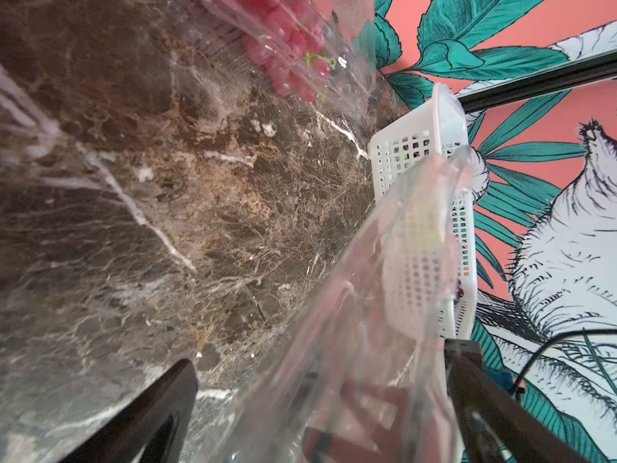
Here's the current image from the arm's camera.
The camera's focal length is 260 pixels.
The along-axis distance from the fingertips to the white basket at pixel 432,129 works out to 25.1cm.
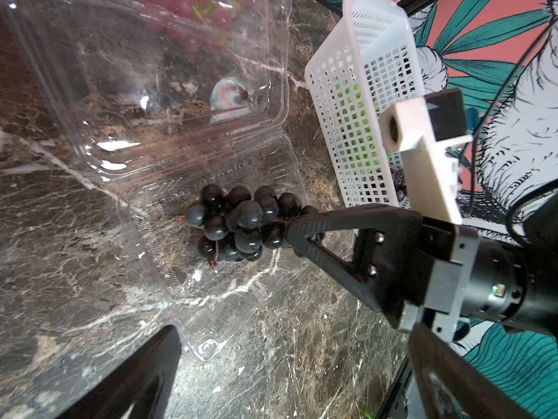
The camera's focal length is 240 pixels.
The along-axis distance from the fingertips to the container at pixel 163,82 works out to 18.0cm.
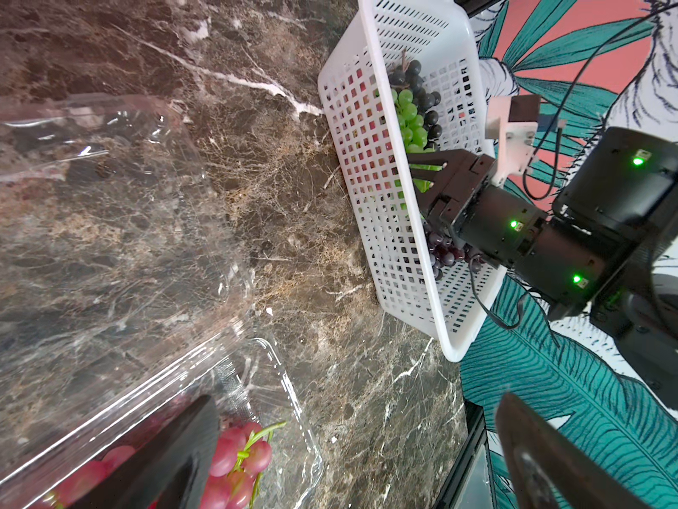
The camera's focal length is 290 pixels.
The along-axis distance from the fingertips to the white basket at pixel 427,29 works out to 35.6cm.
